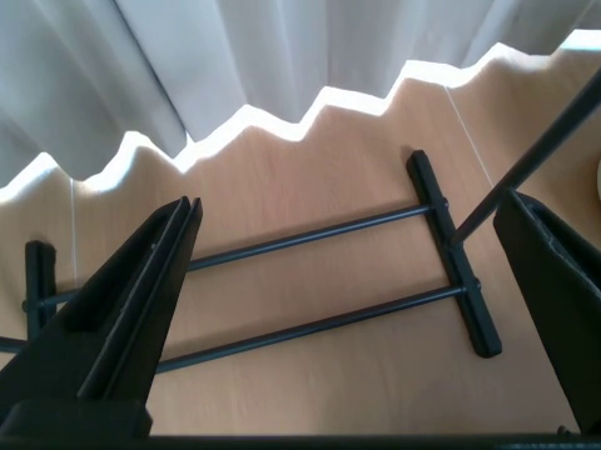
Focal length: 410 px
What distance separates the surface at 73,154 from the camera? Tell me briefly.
It's roughly 0.773 meters from the lens.
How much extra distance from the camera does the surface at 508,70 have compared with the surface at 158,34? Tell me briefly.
Something like 0.314 meters.
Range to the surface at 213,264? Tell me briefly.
Its depth is about 0.759 meters.
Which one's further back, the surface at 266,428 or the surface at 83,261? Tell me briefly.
The surface at 83,261, by depth.
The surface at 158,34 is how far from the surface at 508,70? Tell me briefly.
roughly 0.760 meters
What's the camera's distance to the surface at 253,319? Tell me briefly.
Its depth is about 0.734 meters.
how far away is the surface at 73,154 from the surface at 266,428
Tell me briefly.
~0.598 meters
